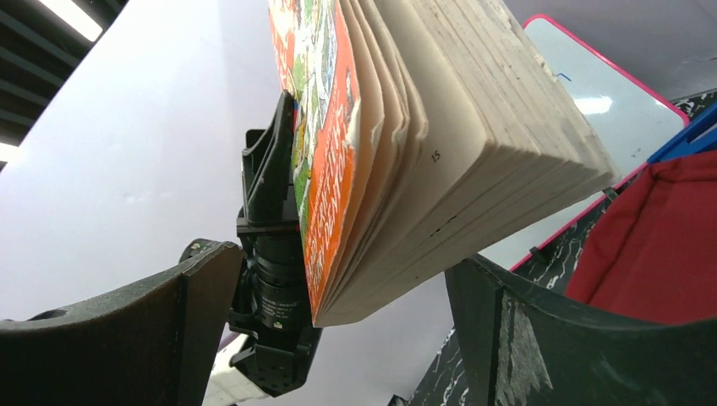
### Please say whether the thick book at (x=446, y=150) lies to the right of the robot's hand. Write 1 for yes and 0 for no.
1

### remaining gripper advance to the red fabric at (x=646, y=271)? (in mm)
115 mm

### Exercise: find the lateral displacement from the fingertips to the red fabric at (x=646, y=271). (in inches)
12.8 in to the right

